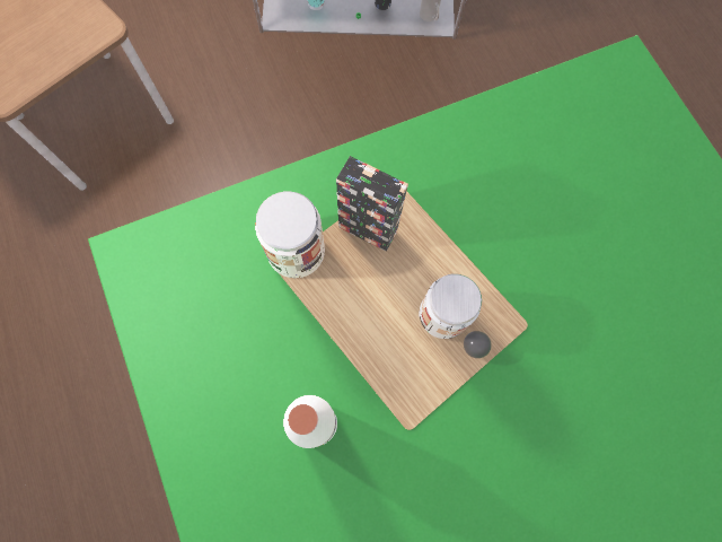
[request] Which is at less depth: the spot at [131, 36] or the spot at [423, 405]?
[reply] spot at [423, 405]
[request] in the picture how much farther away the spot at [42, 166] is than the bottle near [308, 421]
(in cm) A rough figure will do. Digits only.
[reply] 136
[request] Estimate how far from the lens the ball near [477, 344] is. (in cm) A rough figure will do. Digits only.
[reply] 77
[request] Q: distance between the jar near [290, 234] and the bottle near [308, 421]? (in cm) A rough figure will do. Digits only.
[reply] 26
